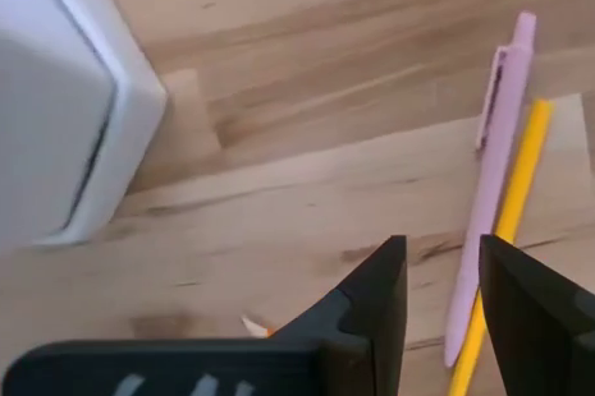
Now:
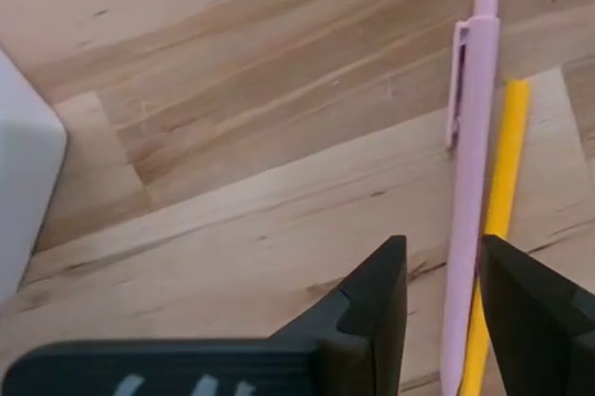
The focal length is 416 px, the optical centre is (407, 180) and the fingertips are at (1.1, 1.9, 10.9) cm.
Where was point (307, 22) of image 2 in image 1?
[372, 32]
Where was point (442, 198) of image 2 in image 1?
[465, 192]
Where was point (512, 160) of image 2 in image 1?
[529, 167]
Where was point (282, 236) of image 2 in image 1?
[327, 206]
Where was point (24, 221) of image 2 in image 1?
[123, 167]
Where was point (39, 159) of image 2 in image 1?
[146, 117]
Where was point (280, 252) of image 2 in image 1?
[325, 218]
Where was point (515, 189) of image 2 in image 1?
[528, 192]
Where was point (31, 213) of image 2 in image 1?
[130, 162]
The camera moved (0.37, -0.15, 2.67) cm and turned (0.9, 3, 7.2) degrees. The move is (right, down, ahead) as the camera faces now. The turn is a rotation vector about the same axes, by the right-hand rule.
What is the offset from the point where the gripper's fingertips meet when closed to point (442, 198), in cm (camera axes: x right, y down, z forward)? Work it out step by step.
In image 1: (465, 192)
Lens distortion: small
Corrected for the turn = (465, 192) rotated by (-0.9, -3, -7.2) degrees = (444, 192)
Parallax in y = 192 - 198 = -6 px, too small to triangulate
Depth ≈ 13.9 cm
Right of the camera = (x - centre x) * depth / focal length = (442 - 407) * 13.9 / 416 = 1.2 cm
Down from the camera = (y - centre y) * depth / focal length = (198 - 180) * 13.9 / 416 = 0.6 cm
Offset = (right, down, depth) - fingertips = (1.2, 0.6, 13.9) - (1.1, 1.9, 10.9) = (0.1, -1.3, 3.0) cm
Would closing now pinch that exact spot? no
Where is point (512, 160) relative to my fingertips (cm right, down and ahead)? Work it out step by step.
In image 1: (529, 167)
Lens distortion: small
Corrected for the turn = (529, 167) rotated by (-0.9, -3, -7.2) degrees = (504, 160)
Parallax in x = 504 - 512 = -8 px, too small to triangulate
Depth ≈ 13.3 cm
Right of the camera = (x - centre x) * depth / focal length = (512 - 407) * 13.3 / 416 = 3.4 cm
Down from the camera = (y - centre y) * depth / focal length = (160 - 180) * 13.3 / 416 = -0.6 cm
Offset = (right, down, depth) - fingertips = (3.4, -0.6, 13.3) - (1.1, 1.9, 10.9) = (2.3, -2.5, 2.4) cm
Would closing now pinch that exact spot? no
